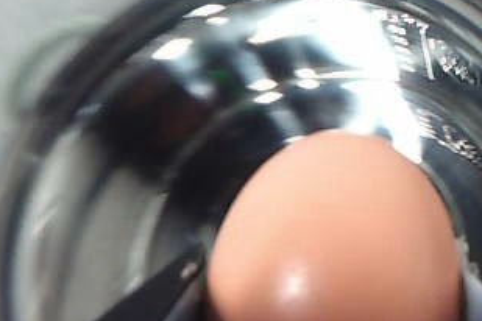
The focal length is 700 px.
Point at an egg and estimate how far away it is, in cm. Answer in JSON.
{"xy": [336, 287], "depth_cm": 10.1}
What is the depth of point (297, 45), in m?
0.336
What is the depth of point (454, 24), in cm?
28.5
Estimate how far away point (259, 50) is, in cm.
33.7
